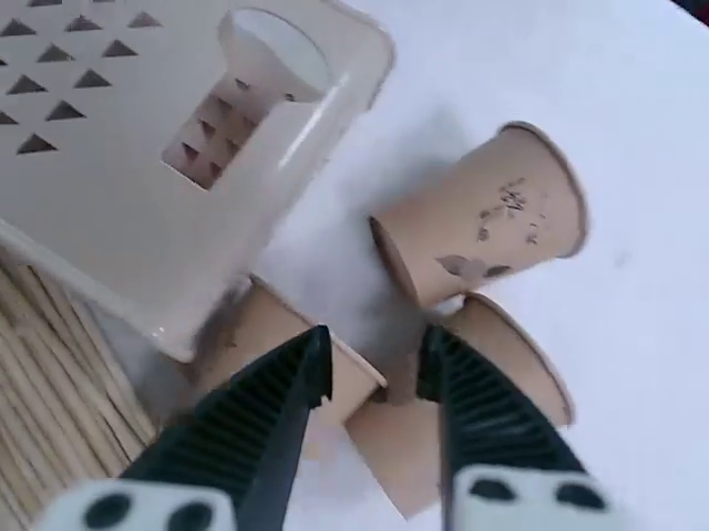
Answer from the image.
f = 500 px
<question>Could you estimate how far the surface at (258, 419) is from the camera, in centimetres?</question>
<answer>10 centimetres</answer>
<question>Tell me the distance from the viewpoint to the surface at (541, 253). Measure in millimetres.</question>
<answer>232 millimetres</answer>
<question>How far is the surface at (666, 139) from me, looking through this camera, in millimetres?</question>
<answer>319 millimetres</answer>
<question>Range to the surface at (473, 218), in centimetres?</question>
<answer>22 centimetres</answer>
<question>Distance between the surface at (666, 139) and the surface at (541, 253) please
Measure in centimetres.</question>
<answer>16 centimetres</answer>
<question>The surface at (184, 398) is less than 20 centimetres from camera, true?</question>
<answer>no</answer>
